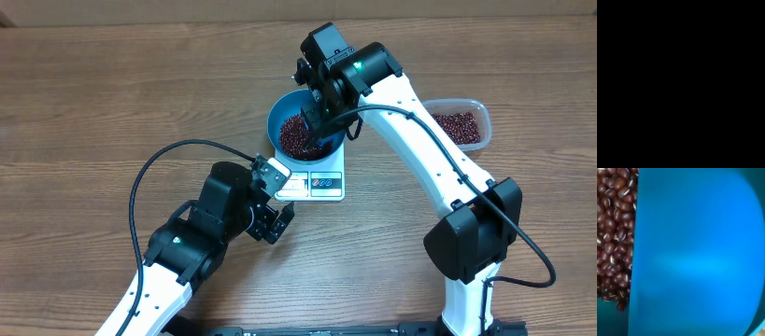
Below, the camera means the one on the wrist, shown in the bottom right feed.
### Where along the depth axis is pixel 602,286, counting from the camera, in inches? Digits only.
7.6

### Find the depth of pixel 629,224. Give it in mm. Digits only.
185

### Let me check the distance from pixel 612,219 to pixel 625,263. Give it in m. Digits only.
0.029

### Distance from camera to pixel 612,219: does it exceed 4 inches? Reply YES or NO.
YES

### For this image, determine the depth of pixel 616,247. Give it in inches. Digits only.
7.4

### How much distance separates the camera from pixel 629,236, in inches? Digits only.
7.4

